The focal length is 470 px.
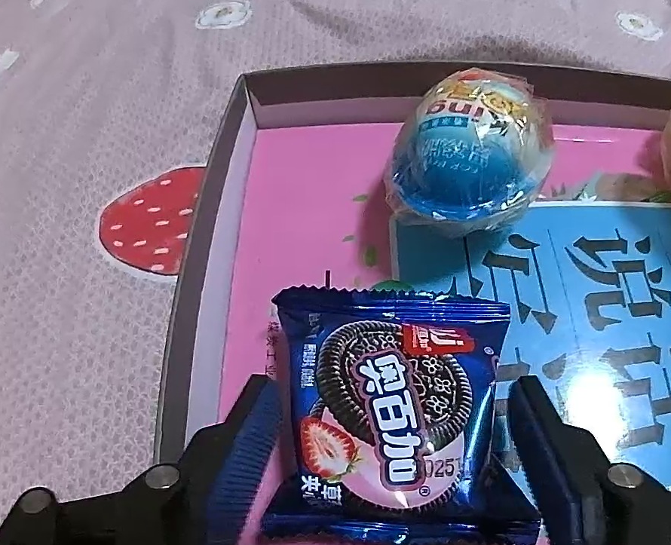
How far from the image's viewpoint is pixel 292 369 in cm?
12.0

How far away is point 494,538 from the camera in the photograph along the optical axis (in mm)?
97

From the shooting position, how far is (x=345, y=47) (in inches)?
8.72

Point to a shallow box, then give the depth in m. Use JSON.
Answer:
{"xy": [225, 169], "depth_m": 0.167}

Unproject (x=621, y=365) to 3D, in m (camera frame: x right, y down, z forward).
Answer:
(0.093, 0.032, 0.131)

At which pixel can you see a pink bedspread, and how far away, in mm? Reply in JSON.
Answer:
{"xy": [52, 139], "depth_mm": 216}

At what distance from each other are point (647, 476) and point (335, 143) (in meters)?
0.167

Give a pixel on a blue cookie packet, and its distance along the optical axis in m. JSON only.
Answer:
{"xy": [399, 411], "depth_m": 0.110}

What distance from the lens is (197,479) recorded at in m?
0.079

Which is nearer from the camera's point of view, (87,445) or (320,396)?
(320,396)

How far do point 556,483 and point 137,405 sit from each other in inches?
5.06

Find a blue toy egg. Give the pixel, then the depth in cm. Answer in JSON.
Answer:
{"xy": [470, 154], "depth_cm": 12.9}

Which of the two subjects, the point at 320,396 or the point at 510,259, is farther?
the point at 510,259

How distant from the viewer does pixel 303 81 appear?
18.4cm

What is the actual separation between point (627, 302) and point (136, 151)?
22.0cm

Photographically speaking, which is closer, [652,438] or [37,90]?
[652,438]

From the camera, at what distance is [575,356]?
0.135 metres

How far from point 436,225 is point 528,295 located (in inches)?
1.64

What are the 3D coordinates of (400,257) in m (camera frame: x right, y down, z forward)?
(0.023, -0.005, 0.163)

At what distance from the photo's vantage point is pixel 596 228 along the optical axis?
15.9cm

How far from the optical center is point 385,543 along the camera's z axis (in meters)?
0.114
